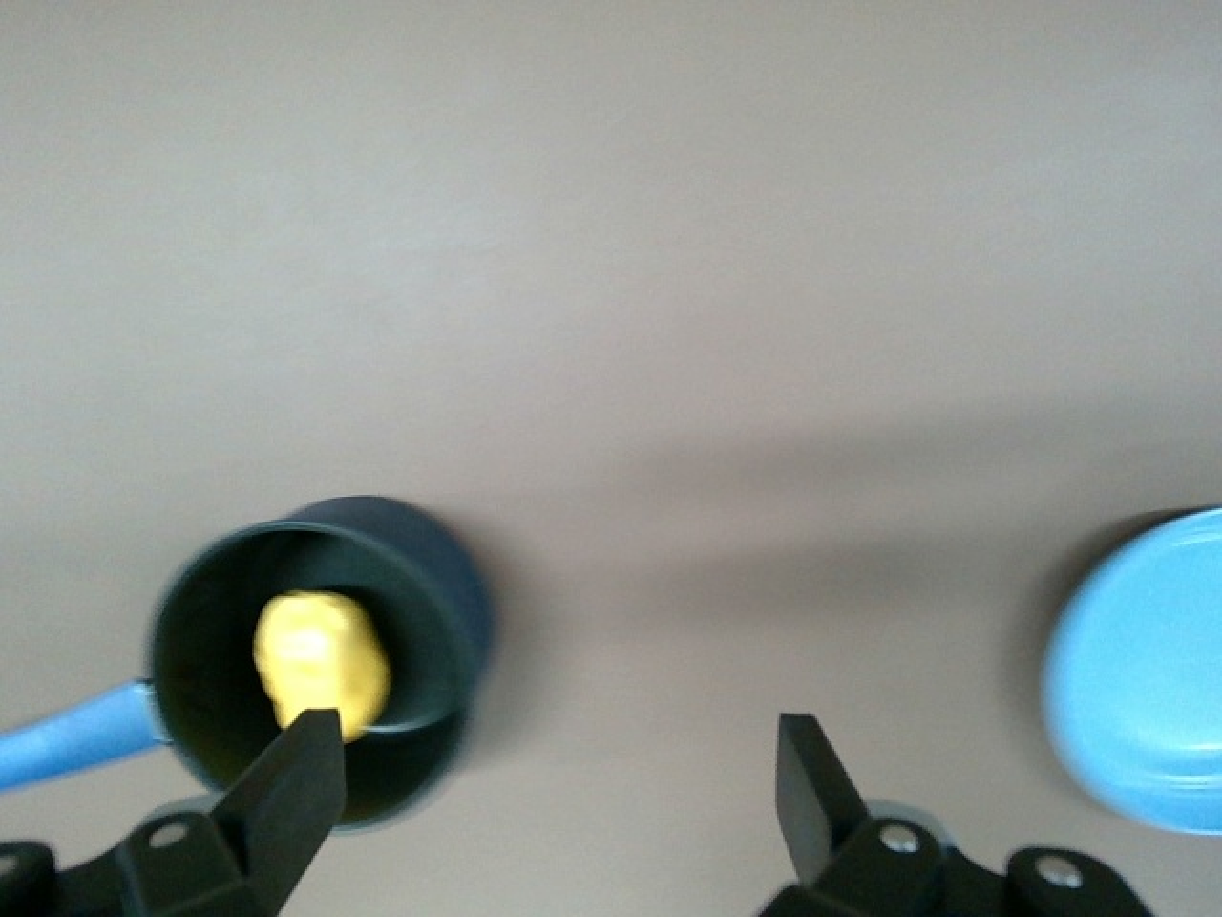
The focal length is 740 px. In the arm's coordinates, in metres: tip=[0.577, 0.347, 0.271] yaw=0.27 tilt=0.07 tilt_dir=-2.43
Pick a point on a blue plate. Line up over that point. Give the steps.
Blue plate: pixel (1135, 650)
Where the gripper would land: (622, 494)
Error right in the picture ≈ 0.300 m
Error up in the picture ≈ -0.092 m
Picture right, in the arm's axes = (cos(yaw), sin(yaw)) = (cos(0.27), sin(0.27)) = (0.964, 0.267)
Picture up, in the arm's axes = (-sin(yaw), cos(yaw)) = (-0.267, 0.964)
Move = error right × picture right + error up × picture up = 0.300 × (0.964, 0.267) + (-0.092) × (-0.267, 0.964) = (0.314, -0.009) m
Goal = tip + move = (0.577, 0.347) + (0.314, -0.009) = (0.891, 0.338) m
Length of the move = √(0.314² + (-0.009)²) = 0.314 m
Lined up to begin with (within 0.02 m)? 0.314 ≥ 0.02, so no
